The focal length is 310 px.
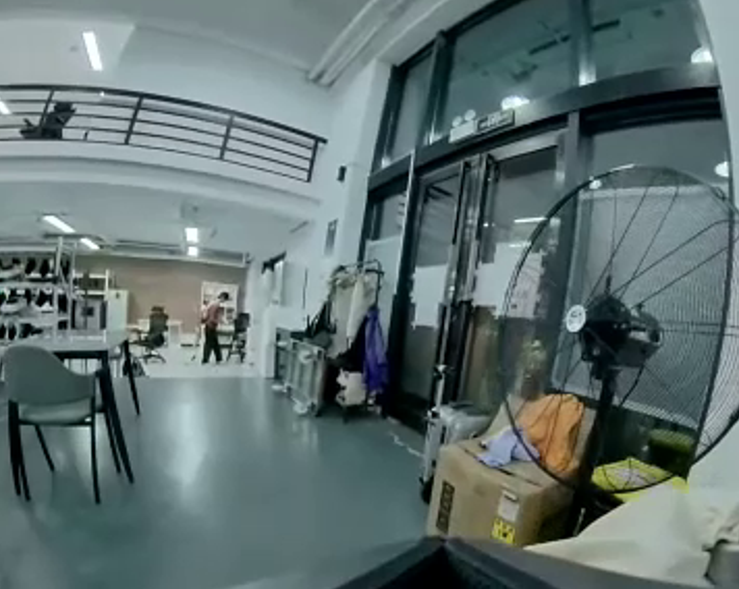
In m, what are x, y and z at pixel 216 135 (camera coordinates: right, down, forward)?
(-2.234, -2.361, 4.527)

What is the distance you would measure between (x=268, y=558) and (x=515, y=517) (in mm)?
1019

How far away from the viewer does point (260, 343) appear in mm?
5006

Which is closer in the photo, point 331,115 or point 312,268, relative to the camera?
point 312,268

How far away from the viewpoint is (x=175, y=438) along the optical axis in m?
2.141

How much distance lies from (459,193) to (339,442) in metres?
2.298

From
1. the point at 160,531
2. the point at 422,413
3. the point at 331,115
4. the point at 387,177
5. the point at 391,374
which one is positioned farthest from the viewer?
the point at 331,115

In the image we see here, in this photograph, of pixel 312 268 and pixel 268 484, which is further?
pixel 312 268

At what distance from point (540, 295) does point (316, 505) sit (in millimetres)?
1855

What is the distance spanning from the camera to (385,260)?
3.660 meters

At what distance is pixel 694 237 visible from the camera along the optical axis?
1.138m

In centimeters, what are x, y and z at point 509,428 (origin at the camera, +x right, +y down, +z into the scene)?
(61.8, 58.3, 121.4)

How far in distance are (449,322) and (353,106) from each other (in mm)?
3769

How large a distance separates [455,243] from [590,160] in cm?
119.2

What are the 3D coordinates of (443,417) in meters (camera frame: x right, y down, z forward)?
(0.367, 0.626, 1.488)

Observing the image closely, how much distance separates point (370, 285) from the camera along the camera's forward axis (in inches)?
122.12

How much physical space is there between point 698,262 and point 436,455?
5.673 ft

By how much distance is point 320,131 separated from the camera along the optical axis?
536.4 cm

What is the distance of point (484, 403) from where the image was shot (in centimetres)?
213.2

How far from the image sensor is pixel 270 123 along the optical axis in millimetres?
4907

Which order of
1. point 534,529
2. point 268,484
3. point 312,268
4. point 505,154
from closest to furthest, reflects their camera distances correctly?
point 534,529, point 268,484, point 505,154, point 312,268

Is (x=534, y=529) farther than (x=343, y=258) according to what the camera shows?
No

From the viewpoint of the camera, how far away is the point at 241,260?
702.2 centimetres
